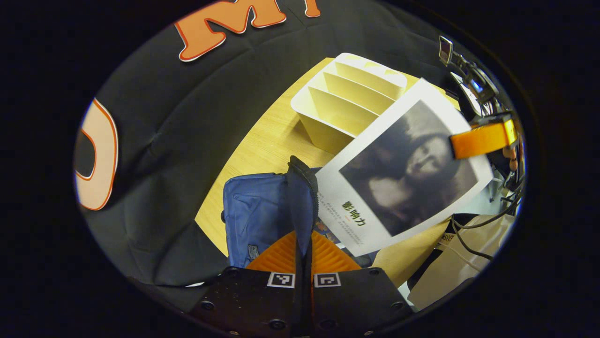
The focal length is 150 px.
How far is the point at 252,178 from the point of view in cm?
37.4

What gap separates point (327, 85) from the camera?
0.375 m

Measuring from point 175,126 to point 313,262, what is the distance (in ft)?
1.329

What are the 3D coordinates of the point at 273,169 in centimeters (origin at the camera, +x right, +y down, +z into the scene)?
(-8.6, -0.9, 48.6)

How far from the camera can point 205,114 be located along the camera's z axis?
0.320 meters

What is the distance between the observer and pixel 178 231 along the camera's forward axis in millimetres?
398

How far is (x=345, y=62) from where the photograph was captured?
34.0 centimetres

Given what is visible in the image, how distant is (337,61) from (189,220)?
34.22 inches

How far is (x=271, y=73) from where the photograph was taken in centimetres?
43.2

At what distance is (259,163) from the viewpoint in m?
0.508

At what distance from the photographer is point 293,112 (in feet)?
1.787

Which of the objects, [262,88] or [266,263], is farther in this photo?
[262,88]

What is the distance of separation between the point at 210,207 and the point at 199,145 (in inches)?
11.59

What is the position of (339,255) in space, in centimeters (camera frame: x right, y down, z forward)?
(2.9, 6.9, 9.0)

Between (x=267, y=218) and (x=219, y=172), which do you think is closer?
(x=267, y=218)

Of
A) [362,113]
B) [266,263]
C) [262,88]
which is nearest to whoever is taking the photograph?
[266,263]

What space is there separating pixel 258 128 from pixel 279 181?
0.311 meters

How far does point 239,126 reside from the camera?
49.1 centimetres

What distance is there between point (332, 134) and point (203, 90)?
0.344m

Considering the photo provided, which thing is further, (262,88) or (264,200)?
(262,88)

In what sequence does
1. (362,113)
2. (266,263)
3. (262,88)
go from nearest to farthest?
(266,263) < (362,113) < (262,88)

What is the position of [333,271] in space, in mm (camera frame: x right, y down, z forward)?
(21, 70, 72)

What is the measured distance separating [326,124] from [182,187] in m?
0.473
